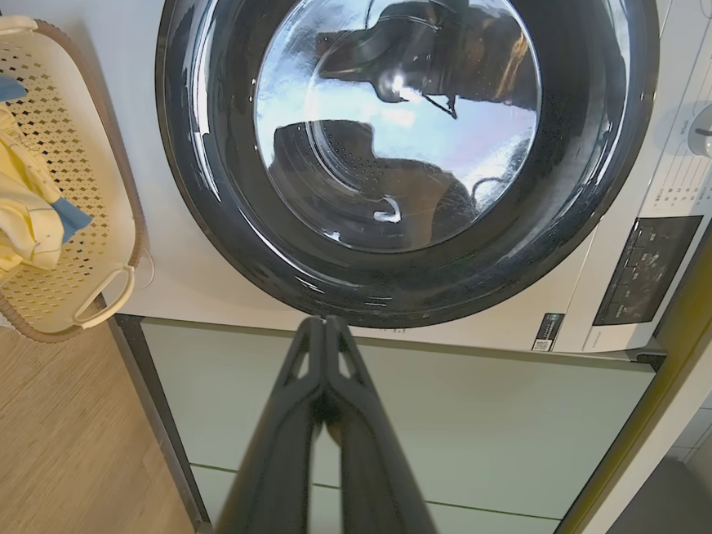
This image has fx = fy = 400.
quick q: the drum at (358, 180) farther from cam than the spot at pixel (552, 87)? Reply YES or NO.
YES
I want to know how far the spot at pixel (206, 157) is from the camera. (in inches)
17.2
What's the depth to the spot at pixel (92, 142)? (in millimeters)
460
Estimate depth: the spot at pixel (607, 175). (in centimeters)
39.0
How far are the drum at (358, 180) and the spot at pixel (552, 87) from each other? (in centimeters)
21.5
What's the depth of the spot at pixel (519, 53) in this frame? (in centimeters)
39.1
